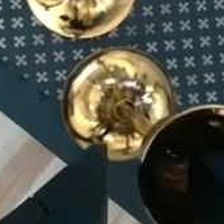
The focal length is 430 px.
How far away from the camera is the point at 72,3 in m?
0.241

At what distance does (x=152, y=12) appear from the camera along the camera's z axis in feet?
0.847

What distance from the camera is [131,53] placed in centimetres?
25.3

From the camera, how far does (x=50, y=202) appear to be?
2.88 inches

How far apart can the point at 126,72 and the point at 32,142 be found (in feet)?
0.569

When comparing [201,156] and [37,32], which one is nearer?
[201,156]

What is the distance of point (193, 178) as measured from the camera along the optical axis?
0.102 meters

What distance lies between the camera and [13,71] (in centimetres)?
25.1

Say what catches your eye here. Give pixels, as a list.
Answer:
- cup (173,172)

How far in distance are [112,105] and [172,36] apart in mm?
58

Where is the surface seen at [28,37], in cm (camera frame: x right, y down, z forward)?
(-5.0, -4.5, 25.2)

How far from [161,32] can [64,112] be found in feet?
0.251

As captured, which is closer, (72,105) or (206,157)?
(206,157)

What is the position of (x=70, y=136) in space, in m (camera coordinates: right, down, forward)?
(-0.025, 0.015, 0.254)

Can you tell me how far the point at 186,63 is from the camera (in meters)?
0.260

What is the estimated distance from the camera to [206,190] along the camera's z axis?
0.296ft

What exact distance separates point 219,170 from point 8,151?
0.328 meters

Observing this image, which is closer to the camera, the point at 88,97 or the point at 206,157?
the point at 206,157
